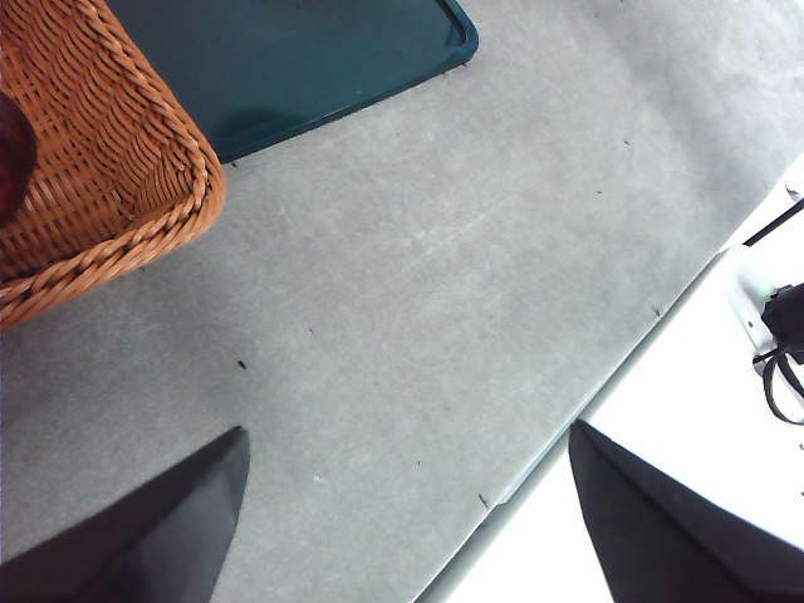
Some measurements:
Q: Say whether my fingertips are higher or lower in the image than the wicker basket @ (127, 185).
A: lower
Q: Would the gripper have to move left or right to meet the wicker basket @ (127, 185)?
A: left
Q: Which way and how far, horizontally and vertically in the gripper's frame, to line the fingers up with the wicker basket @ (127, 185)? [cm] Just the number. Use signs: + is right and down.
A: -14.7, -2.4
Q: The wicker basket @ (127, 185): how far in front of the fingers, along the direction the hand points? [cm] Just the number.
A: 19.1
